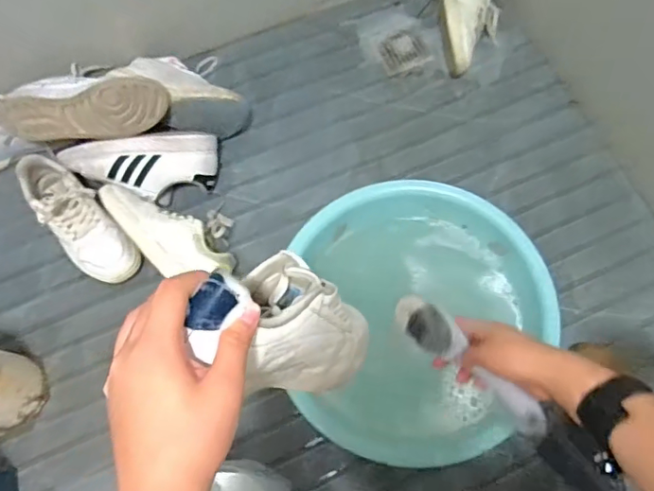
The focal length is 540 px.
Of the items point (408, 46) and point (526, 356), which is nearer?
point (526, 356)

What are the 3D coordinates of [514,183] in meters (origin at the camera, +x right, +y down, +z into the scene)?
(0.315, -0.105, 0.892)

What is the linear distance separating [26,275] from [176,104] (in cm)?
37.1

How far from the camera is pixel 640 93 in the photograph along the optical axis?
82.9 cm

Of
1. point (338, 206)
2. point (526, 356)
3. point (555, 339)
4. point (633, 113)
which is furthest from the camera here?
point (633, 113)

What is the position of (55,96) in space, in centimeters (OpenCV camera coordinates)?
(-41.4, -22.9, 85.5)

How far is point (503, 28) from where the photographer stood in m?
0.989

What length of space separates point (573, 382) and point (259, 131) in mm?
704

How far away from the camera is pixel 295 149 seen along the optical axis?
0.966 metres

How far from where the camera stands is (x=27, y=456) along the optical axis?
2.681 feet

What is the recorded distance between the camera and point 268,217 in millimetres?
918

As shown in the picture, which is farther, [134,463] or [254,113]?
[254,113]

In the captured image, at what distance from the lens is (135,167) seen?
88.8 centimetres

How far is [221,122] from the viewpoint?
3.081 feet

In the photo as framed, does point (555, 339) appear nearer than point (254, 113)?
Yes

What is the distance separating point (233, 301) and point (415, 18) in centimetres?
84.7

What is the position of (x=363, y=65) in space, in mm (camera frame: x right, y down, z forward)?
(70, -335, 1006)

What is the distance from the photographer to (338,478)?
0.782m

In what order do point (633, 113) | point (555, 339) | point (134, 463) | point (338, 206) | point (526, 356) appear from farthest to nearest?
point (633, 113), point (338, 206), point (555, 339), point (526, 356), point (134, 463)

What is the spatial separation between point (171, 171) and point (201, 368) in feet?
2.019

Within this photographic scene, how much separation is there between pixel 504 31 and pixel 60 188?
0.812 m

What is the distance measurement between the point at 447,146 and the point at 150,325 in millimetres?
714

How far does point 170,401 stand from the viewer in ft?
0.997
